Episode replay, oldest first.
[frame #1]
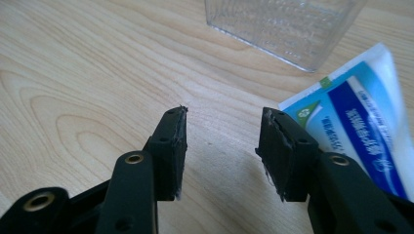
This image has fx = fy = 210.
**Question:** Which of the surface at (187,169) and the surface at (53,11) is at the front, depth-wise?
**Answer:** surface at (187,169)

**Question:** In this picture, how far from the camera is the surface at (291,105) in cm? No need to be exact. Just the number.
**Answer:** 13

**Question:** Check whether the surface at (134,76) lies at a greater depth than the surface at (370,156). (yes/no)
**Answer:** Yes

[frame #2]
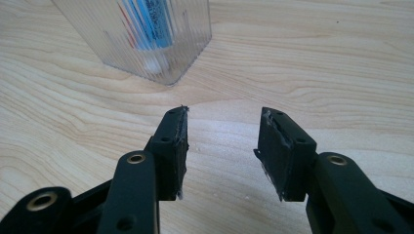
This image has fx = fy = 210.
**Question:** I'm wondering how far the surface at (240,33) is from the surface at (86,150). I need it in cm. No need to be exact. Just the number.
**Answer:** 18

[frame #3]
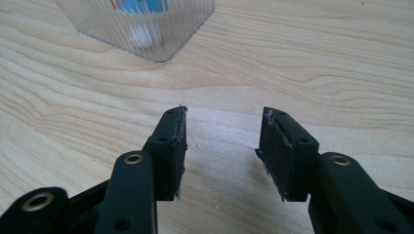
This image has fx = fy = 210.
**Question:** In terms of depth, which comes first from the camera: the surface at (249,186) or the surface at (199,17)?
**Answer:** surface at (249,186)

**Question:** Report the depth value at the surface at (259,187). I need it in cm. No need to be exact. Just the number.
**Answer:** 11

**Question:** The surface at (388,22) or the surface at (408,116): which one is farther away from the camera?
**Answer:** surface at (388,22)

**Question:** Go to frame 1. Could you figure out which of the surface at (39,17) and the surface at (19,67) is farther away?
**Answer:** surface at (39,17)

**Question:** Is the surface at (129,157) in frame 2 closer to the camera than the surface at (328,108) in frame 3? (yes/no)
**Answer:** Yes

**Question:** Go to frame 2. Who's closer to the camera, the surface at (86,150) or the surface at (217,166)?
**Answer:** surface at (217,166)

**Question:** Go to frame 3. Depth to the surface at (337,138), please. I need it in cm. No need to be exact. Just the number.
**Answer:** 12

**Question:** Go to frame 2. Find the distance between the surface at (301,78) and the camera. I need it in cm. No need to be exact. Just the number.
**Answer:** 18

